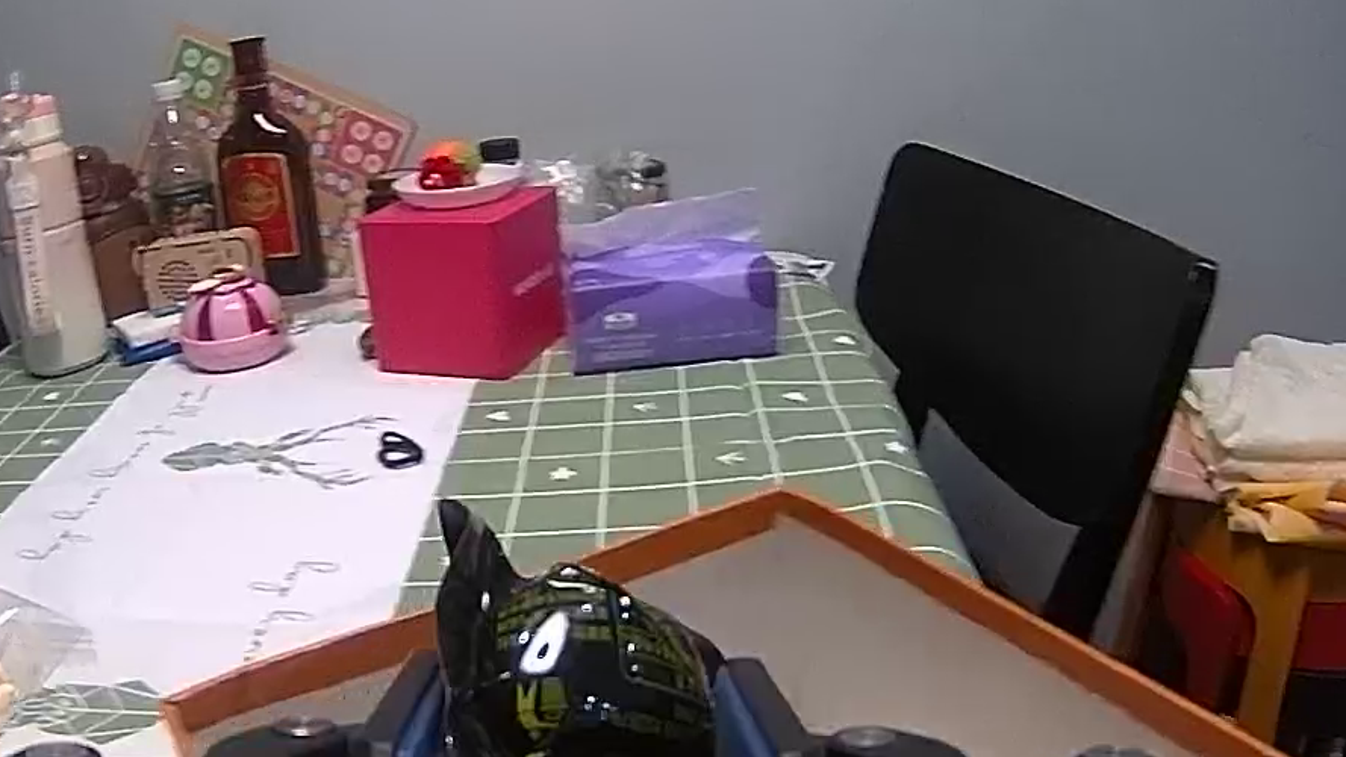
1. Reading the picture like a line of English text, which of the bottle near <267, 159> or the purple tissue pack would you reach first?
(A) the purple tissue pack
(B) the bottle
(B)
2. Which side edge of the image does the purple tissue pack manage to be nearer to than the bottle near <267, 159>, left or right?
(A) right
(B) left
(A)
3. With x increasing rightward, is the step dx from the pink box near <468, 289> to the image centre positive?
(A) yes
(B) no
(A)
